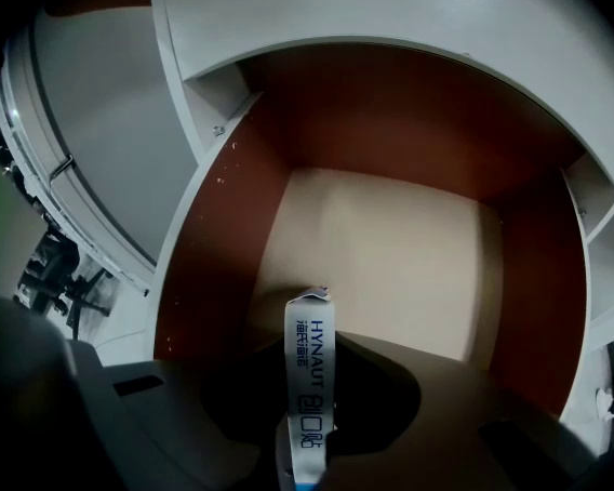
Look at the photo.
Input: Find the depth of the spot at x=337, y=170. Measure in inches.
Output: Looks like 7.1 inches.
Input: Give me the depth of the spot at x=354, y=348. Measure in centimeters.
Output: It's 7.6 centimeters away.
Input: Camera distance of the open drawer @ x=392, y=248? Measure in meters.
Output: That's 0.147 meters.
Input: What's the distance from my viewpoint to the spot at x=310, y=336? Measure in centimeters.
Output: I'd estimate 8.4 centimeters.
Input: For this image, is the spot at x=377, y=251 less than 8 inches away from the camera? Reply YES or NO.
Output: YES.
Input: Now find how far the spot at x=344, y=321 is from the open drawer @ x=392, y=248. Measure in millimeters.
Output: Roughly 85 millimeters.
